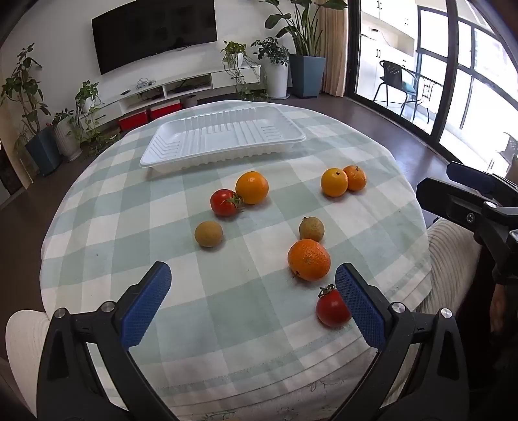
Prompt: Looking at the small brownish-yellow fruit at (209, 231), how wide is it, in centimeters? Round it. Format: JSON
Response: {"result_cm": 3}

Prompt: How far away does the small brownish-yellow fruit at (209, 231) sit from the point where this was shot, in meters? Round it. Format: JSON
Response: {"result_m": 0.21}

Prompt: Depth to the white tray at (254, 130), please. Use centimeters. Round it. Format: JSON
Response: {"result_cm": 42}

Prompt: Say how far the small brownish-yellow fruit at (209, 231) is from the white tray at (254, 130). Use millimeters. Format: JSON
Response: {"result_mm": 293}

